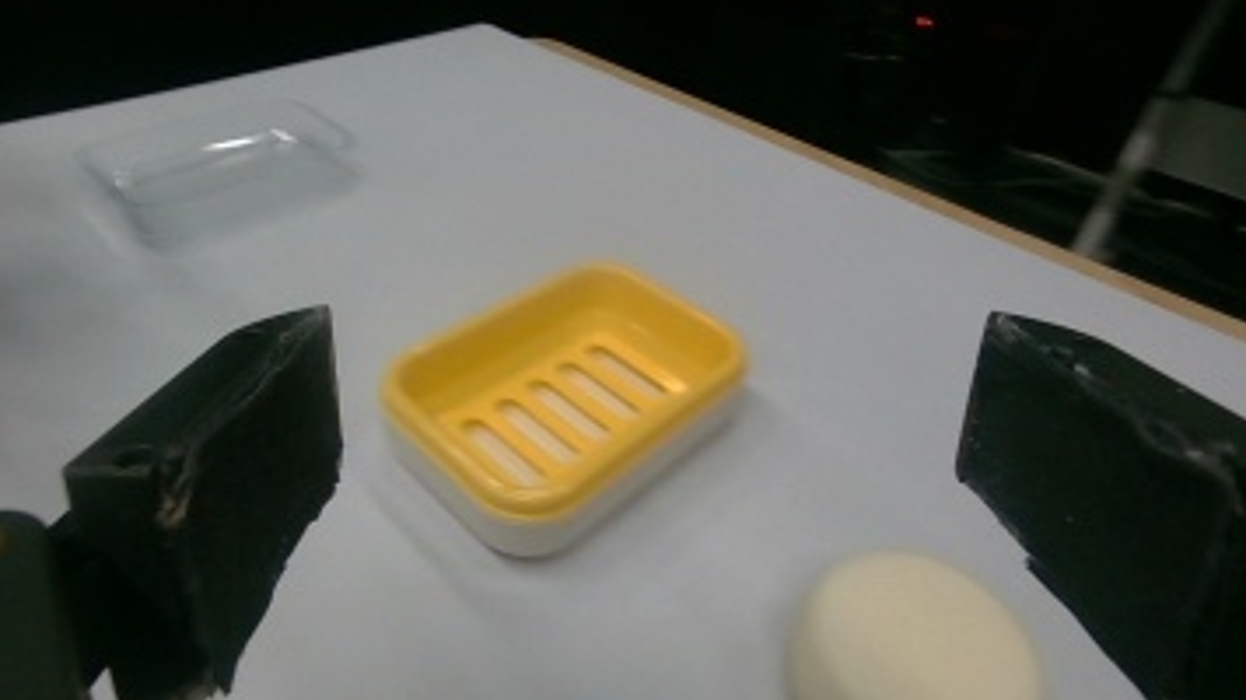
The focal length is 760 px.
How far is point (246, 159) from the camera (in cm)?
48.9
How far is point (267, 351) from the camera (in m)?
0.076
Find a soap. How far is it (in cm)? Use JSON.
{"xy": [911, 659], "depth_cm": 19.8}
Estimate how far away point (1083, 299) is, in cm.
40.7
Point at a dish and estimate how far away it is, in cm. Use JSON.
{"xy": [568, 397], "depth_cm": 31.6}
